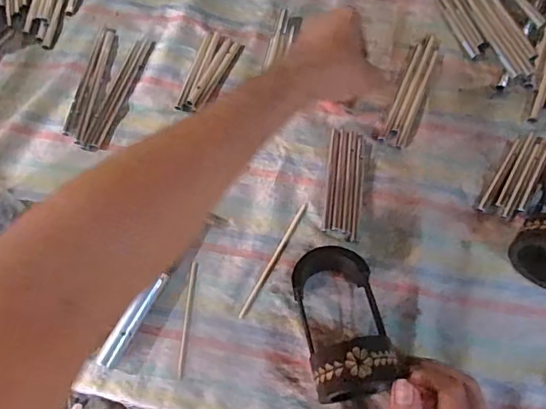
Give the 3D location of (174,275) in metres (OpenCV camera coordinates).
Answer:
(-0.092, 0.066, 0.437)

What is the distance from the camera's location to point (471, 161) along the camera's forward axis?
1.541 feet

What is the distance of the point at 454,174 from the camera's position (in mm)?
465

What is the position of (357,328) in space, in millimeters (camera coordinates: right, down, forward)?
(75, 110, 417)

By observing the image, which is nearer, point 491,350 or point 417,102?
point 491,350

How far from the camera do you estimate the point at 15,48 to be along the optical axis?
541 mm

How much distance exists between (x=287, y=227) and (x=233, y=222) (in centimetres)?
5.3

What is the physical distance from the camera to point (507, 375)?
40.0cm

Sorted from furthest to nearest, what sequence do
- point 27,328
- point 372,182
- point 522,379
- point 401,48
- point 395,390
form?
point 401,48
point 372,182
point 522,379
point 395,390
point 27,328

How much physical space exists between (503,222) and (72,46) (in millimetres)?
494

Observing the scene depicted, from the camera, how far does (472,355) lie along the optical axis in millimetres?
407

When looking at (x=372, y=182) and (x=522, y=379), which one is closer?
(x=522, y=379)

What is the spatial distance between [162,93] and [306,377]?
326mm

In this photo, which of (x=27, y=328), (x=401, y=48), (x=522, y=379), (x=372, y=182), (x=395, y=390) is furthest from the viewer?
(x=401, y=48)

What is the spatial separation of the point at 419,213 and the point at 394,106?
120 mm

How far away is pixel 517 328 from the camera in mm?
415

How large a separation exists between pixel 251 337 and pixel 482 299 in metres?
0.21

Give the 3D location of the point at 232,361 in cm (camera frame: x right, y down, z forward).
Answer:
(-3.5, 13.7, 40.8)

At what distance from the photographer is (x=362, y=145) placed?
0.48 metres

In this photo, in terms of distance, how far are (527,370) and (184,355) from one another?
0.30 m

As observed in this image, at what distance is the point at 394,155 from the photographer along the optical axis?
1.556ft

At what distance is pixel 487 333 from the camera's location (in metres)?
0.41
